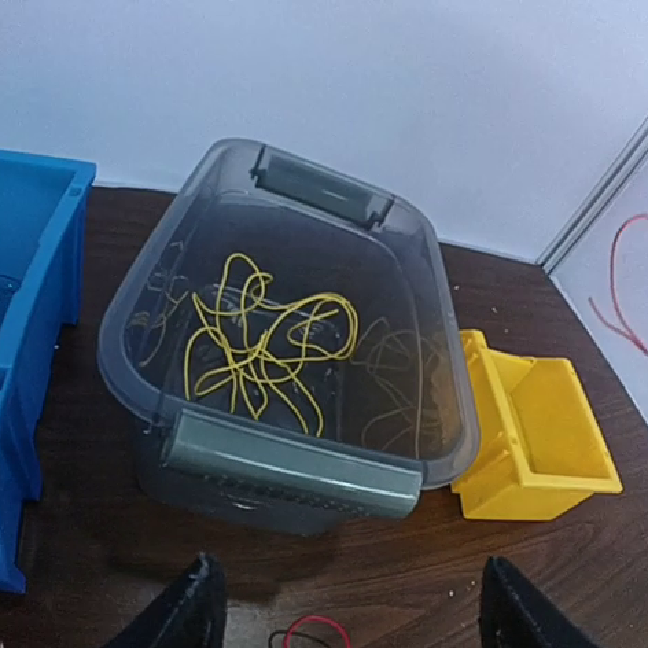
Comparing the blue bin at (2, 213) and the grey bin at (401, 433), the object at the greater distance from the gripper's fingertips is the blue bin.
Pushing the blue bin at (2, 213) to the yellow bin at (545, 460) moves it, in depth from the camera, farther
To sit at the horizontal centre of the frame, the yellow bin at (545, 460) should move left.
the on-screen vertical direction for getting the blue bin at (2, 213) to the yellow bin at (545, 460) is down
